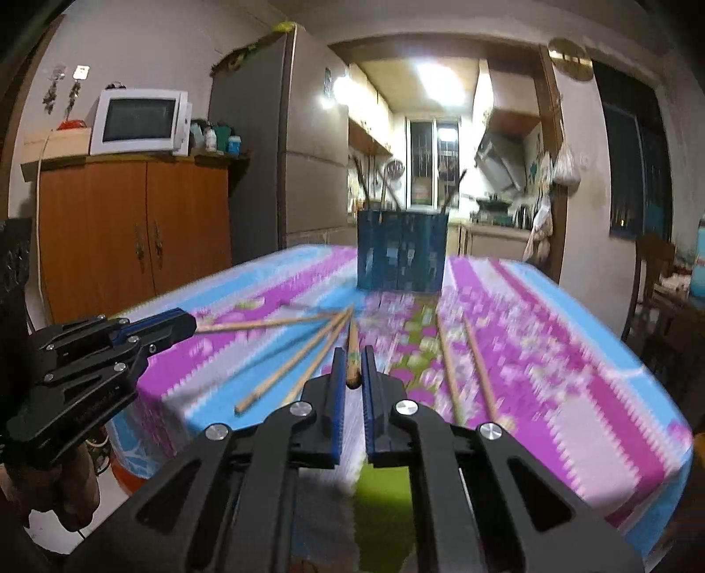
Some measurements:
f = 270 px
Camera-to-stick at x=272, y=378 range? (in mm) 218 millimetres
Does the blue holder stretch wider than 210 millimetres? no
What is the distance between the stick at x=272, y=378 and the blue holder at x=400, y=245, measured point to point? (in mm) 285 millimetres
